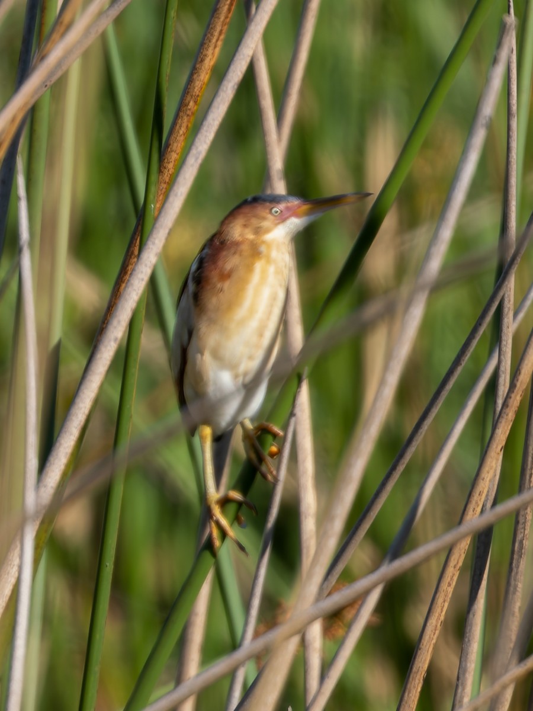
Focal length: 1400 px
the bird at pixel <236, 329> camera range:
89 centimetres
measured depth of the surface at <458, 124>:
117 centimetres
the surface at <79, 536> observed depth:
113 centimetres
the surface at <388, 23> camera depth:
117 centimetres
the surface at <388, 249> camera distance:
106 centimetres
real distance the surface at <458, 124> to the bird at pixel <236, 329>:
38 centimetres
